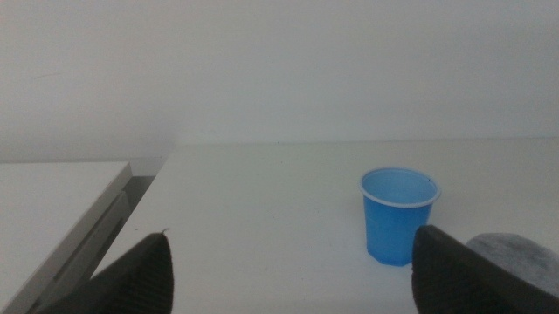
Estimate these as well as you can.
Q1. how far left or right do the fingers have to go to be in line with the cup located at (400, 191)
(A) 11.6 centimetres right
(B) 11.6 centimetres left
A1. (A) 11.6 centimetres right

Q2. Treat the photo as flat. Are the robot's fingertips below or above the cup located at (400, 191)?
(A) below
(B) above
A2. (A) below

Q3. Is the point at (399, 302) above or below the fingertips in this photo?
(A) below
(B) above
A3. (A) below

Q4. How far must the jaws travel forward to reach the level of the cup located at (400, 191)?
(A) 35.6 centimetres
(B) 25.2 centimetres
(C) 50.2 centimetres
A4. (B) 25.2 centimetres

